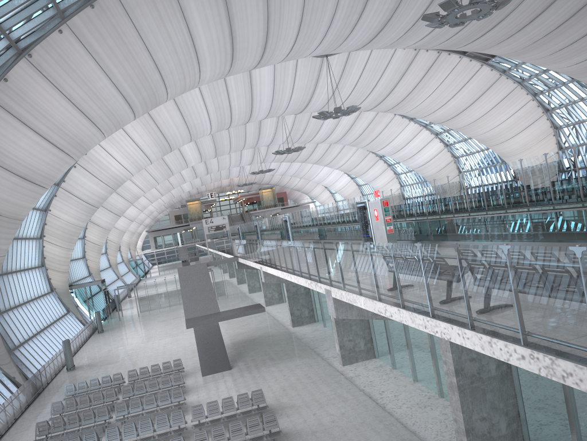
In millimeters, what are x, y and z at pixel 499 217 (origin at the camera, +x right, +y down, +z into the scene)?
(5230, -65, 12902)

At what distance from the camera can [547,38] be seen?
33482 millimetres

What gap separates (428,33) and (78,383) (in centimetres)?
2844

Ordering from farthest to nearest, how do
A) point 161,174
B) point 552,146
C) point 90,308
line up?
1. point 161,174
2. point 552,146
3. point 90,308

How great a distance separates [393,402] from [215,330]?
13.3 metres

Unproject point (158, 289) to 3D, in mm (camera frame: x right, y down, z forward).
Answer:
(-13026, 6665, 49052)

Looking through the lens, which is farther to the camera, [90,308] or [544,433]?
[90,308]

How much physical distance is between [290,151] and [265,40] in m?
31.4

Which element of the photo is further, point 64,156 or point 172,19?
point 64,156

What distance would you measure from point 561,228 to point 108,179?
38501 mm

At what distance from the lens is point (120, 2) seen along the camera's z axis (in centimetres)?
2127

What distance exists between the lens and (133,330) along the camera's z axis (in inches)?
1627

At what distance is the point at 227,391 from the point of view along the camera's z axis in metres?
21.4

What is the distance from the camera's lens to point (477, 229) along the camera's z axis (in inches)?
549

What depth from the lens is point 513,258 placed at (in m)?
5.12

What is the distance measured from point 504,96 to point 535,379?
42097 millimetres

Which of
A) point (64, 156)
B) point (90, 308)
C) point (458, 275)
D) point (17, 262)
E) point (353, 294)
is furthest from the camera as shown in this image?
point (90, 308)

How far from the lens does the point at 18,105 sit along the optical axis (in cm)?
2209

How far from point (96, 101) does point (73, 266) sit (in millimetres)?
33479

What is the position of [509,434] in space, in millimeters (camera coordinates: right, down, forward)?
(5450, 5392, 12802)

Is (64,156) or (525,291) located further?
(64,156)

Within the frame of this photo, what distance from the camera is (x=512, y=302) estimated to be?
5269 mm

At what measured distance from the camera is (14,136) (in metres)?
22.9
